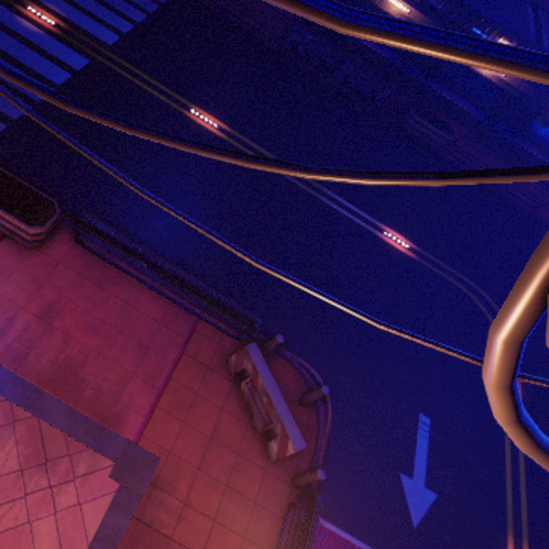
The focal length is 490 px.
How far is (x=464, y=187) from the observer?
72.2 feet

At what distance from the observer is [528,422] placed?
376cm

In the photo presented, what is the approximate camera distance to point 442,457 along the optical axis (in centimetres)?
1407

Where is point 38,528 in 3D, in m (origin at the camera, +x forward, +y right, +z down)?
(8.55, -4.22, 4.47)

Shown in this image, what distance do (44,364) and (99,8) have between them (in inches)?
539

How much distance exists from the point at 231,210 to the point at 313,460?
725 cm

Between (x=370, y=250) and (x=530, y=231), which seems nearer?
(x=370, y=250)

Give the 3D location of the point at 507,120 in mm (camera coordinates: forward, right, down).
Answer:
(24534, 11072, -7582)

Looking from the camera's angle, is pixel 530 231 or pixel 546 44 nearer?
pixel 546 44

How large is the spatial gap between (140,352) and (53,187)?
507 cm

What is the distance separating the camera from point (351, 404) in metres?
13.5

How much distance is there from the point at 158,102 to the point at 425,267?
10.9m

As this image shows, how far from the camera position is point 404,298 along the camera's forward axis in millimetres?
16538

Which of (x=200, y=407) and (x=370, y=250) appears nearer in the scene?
(x=200, y=407)

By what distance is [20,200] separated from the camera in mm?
10394

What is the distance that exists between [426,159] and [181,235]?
512 inches

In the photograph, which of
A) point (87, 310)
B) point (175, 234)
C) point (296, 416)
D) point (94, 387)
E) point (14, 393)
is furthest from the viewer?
point (175, 234)

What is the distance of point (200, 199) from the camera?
14405 millimetres

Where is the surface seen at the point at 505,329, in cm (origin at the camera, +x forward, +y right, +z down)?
(309, 133, 30)

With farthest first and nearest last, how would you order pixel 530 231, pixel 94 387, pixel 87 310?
pixel 530 231 > pixel 87 310 > pixel 94 387

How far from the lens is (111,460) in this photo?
9647 mm

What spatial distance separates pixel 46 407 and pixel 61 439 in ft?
2.27

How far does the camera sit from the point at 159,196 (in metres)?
13.7
